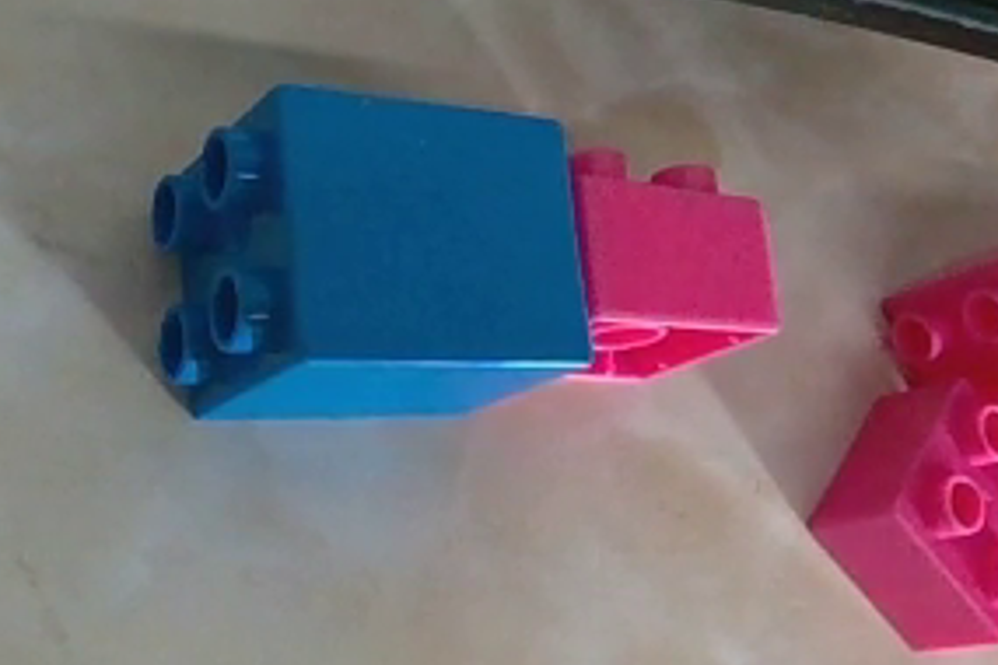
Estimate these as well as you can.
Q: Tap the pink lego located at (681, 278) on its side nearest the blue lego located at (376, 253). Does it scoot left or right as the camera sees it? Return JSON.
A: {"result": "right"}
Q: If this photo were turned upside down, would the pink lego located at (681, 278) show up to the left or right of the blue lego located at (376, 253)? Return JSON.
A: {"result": "left"}
